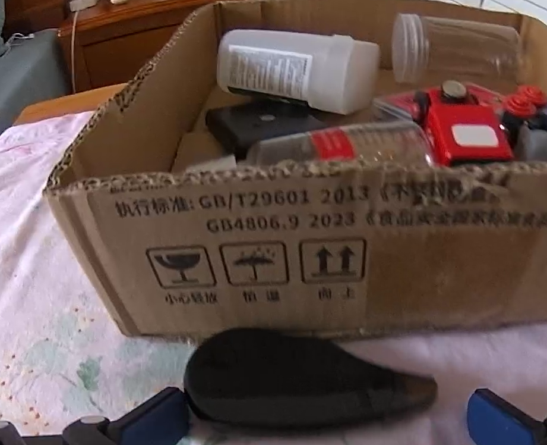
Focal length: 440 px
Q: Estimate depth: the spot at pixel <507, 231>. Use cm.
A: 12.1
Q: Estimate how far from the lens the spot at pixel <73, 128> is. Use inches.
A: 12.5
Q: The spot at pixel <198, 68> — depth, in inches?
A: 10.7
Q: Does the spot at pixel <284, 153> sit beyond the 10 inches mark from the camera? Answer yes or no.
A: No.
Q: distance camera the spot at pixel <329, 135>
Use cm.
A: 15.9
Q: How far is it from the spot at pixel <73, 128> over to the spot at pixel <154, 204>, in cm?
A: 24.2
